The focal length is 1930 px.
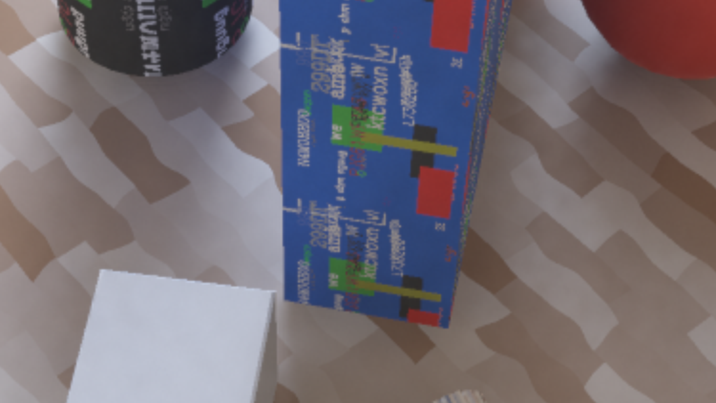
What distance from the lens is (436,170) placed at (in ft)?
1.814

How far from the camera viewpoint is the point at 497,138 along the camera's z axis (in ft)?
2.185

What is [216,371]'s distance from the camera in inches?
21.59

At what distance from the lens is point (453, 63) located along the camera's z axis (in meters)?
0.514

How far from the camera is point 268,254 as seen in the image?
2.085 feet

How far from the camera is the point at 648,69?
0.665m

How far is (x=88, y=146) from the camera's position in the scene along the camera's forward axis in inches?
25.98
